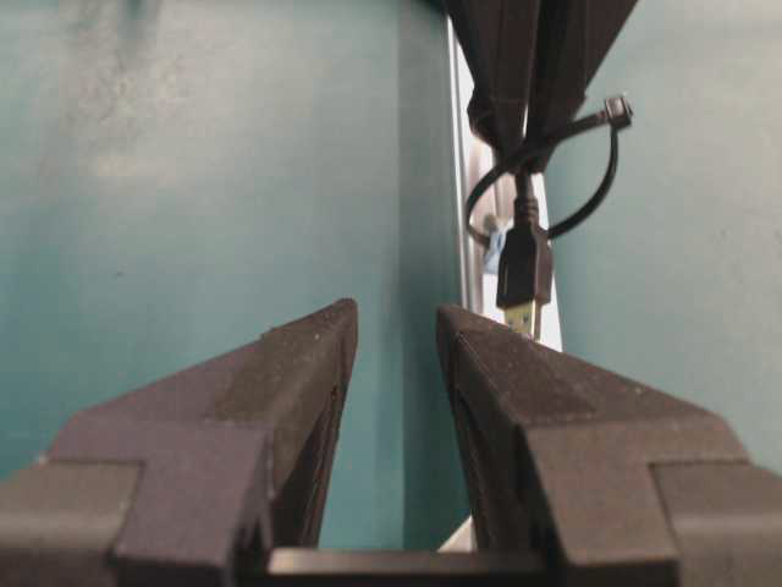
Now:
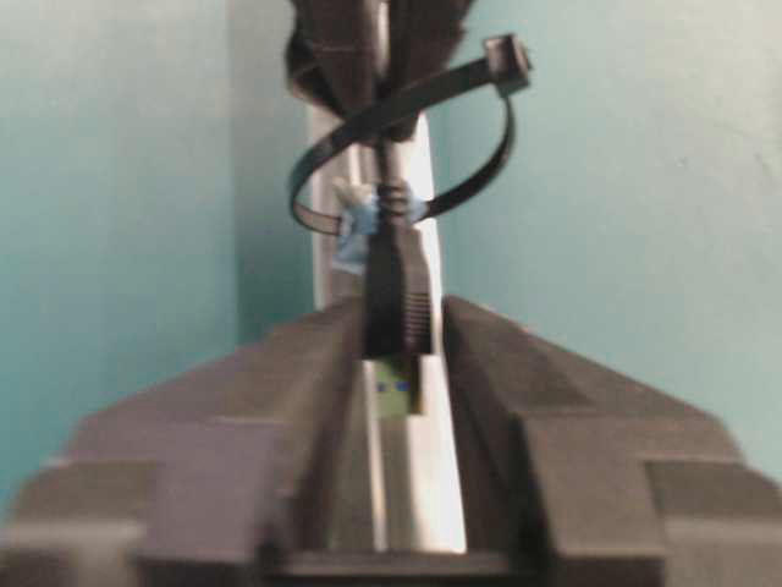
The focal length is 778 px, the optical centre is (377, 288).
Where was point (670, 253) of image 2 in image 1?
[715, 295]
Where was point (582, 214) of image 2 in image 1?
[649, 265]
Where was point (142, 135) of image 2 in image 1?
[335, 196]
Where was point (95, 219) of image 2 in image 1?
[302, 249]
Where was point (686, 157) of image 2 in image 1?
[724, 231]
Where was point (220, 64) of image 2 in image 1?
[390, 154]
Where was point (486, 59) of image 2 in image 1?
[605, 109]
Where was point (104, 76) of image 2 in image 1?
[310, 158]
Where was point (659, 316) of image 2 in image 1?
[709, 337]
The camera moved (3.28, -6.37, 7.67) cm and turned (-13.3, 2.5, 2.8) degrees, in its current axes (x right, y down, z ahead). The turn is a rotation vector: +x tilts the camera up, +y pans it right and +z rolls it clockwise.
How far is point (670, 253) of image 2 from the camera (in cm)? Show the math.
Match in image 1: (715, 295)
Lens distortion: small
Without the rotation = (715, 295) rotated by (13.3, -2.5, -2.8) degrees = (679, 97)
Shift in y = 97 − 253 = -156 px
Pixels from centre = 97 − 288 = -191 px
Depth = (focal length × move down − pixels from centre × move ahead) / shift = (778 × (-6.37) − (-191) × 7.67) / (-156) = (-4955.86 − (-1464.97)) / (-156) = -3490.89 / (-156) = 22.4 cm
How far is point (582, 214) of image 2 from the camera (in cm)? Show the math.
Match in image 1: (649, 265)
Lens distortion: small
Without the rotation = (649, 265) rotated by (13.3, -2.5, -2.8) degrees = (615, 68)
Shift in y = 68 − 214 = -146 px
Pixels from centre = 68 − 288 = -220 px
Depth = (focal length × move down − pixels from centre × move ahead) / shift = (778 × (-6.37) − (-220) × 7.67) / (-146) = (-4955.86 − (-1687.4)) / (-146) = -3268.46 / (-146) = 22.4 cm
